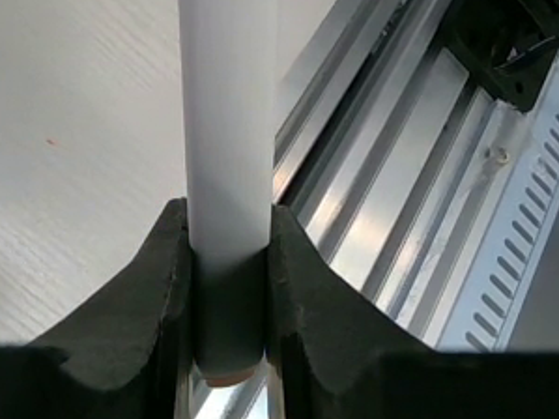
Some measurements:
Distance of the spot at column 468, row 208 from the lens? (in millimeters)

370 mm.

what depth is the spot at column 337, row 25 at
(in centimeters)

34.1 cm.

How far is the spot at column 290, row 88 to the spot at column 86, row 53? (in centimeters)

9.5 cm.

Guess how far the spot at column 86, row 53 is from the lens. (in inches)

10.5 in.

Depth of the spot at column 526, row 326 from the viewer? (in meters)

0.383 m.

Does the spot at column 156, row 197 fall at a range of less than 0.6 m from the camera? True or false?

True.

